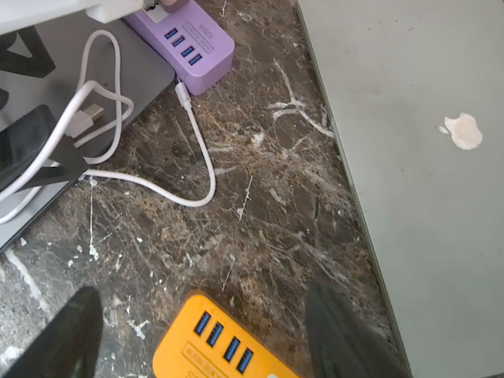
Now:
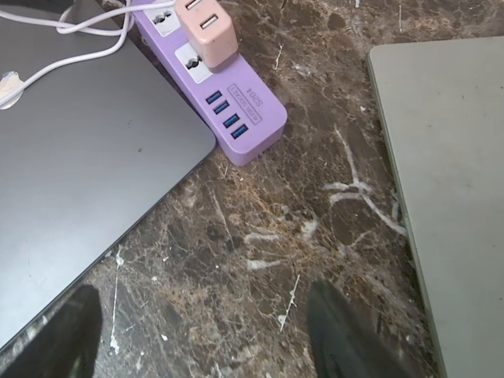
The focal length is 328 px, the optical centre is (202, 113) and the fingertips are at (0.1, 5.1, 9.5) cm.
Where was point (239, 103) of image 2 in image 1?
[193, 37]
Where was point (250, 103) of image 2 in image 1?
[203, 36]
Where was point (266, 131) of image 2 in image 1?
[218, 58]
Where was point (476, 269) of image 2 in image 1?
[384, 152]
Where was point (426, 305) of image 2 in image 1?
[351, 183]
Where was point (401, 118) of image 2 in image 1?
[325, 46]
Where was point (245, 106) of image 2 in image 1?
[199, 39]
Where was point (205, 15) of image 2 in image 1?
out of view
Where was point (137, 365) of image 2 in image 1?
[116, 266]
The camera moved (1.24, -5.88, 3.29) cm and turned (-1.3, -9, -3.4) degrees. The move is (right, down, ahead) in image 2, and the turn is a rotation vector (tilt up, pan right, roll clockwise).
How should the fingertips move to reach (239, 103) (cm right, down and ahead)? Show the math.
Match in image 1: (193, 37)
Lens distortion: small, but non-square pixels can throw off triangulation
Depth ≈ 23.9 cm
Right of the camera = (x - centre x) × depth / focal length = (239 - 202) × 23.9 / 328 = 2.7 cm
Down from the camera = (y - centre y) × depth / focal length = (103 - 113) × 23.9 / 328 = -0.7 cm
From the fingertips = (right, down, depth) - fingertips = (2.7, -0.7, 23.9) - (0.1, 5.1, 9.5) = (2.6, -5.8, 14.4) cm
Between the fingers? no
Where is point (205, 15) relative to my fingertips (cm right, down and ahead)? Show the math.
Match in image 1: out of view, so can't triangulate
Depth ≈ 21.3 cm
Right of the camera ≈ 0.1 cm
Down from the camera ≈ -5.9 cm
From the fingertips = (right, down, depth) - fingertips = (0.1, -5.9, 21.3) - (0.1, 5.1, 9.5) = (0.0, -11.0, 11.8) cm
Between the fingers? no
